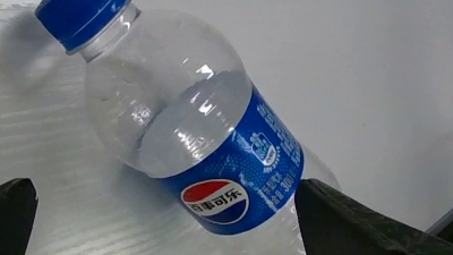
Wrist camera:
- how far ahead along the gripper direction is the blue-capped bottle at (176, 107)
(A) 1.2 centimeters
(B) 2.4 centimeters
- B
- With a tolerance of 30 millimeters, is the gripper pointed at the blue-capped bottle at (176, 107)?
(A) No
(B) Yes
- B
